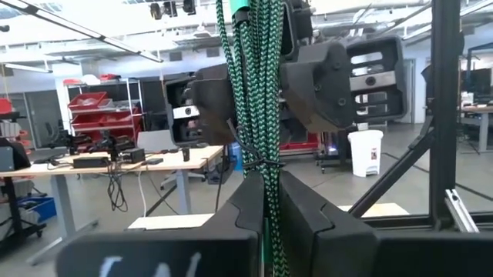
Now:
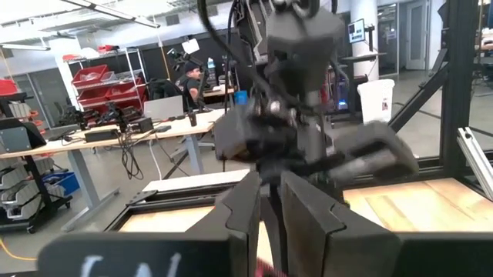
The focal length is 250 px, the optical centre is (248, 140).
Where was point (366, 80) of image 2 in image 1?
[356, 129]
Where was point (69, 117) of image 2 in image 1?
[60, 140]
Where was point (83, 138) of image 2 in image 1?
[71, 163]
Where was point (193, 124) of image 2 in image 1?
[186, 159]
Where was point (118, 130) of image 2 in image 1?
[108, 158]
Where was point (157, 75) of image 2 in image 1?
[155, 107]
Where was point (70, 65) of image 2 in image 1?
[69, 89]
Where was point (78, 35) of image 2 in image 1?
[82, 61]
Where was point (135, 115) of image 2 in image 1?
[128, 144]
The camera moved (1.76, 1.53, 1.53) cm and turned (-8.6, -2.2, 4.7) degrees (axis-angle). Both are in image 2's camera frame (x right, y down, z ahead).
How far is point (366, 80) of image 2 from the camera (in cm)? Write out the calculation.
Match in image 1: (356, 129)
Lens distortion: small
Corrected for the turn = (356, 129) rotated by (8.6, 2.2, -4.7) degrees = (367, 81)
Disparity in x = 367 − 366 = 1 px, too small to triangulate
Depth by eye ≈ 351.6 cm
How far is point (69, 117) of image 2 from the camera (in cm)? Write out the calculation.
Match in image 1: (60, 140)
Lens distortion: small
Corrected for the turn = (60, 140) rotated by (8.6, 2.2, -4.7) degrees = (73, 118)
Disparity in x = 73 − 69 = 4 px, too small to triangulate
Depth by eye ≈ 251.4 cm
